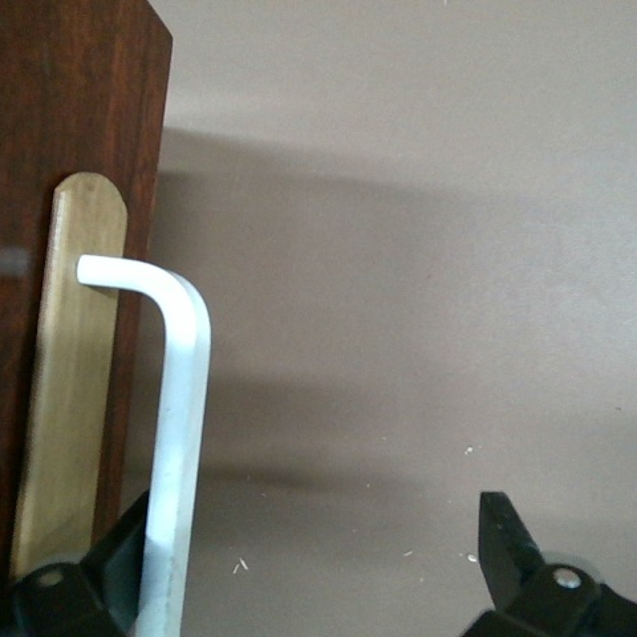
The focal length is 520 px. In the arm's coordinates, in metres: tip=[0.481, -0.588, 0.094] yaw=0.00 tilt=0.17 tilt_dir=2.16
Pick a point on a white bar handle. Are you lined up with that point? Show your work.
White bar handle: at (174, 295)
Going straight down, the gripper lands at: (359, 453)
Error right in the picture ≈ -0.029 m
Error up in the picture ≈ 0.068 m
Picture right, in the arm's axes = (cos(yaw), sin(yaw)) = (cos(0.00), sin(0.00)) = (1.000, 0.000)
Picture up, in the arm's axes = (-sin(yaw), cos(yaw)) = (0.000, 1.000)
Move = error right · picture right + error up · picture up = -0.029 · (1.000, 0.000) + 0.068 · (0.000, 1.000) = (-0.029, 0.068) m
Goal = tip + move = (0.481, -0.588) + (-0.029, 0.068) = (0.452, -0.520) m
Distance to move = √((-0.029)² + 0.068²) = 0.074 m
Lined up (within 0.02 m)? 0.074 ≥ 0.02, so no
